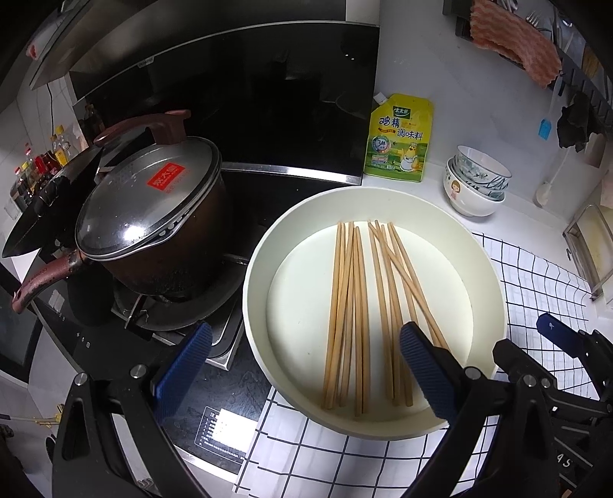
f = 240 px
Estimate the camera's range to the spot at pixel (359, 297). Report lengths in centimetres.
Approximately 26.3 cm.
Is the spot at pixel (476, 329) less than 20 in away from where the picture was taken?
yes
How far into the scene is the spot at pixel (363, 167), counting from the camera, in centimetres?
It's about 40.8 cm away.
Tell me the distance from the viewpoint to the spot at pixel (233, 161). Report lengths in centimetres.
The camera is 45.9 cm from the spot at pixel (233, 161).
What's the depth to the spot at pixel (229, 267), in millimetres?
The depth is 270 mm.
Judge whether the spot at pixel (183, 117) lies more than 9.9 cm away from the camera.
yes
